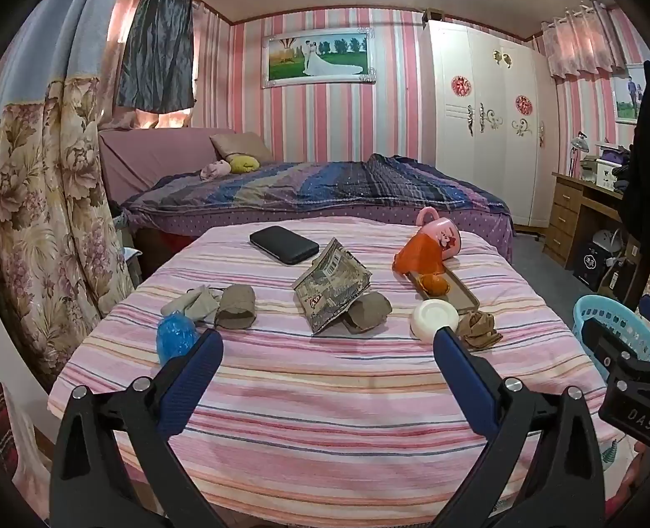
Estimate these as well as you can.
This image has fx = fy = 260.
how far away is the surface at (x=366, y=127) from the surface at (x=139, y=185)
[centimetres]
233.1cm.
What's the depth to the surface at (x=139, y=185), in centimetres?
136.1cm.
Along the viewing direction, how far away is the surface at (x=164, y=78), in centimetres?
129.8cm.
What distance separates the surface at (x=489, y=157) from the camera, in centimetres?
194.2cm.
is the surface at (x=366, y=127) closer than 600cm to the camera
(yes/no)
Yes.
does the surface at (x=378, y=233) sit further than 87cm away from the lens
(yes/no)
No.
